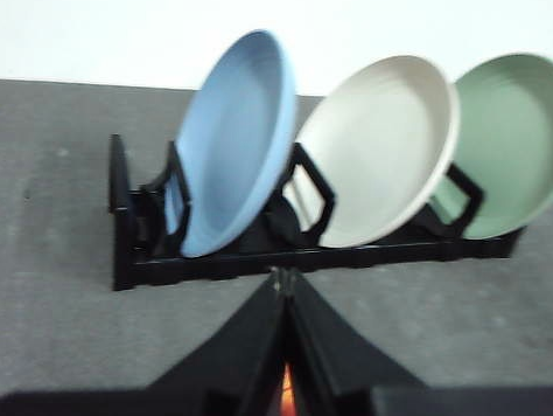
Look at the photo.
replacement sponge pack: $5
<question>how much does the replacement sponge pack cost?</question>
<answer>$5</answer>
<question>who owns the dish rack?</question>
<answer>i can't tell who owns it from a photo.</answer>
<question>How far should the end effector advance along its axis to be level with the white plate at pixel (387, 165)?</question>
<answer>362 millimeters</answer>
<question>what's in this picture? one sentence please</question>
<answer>three plates, one blue, one off-white and one green, are standing in a black rack on a grey surface, with a dark gripper in front.</answer>
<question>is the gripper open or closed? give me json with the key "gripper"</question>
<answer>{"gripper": "closed"}</answer>
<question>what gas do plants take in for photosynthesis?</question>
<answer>carbon dioxide</answer>
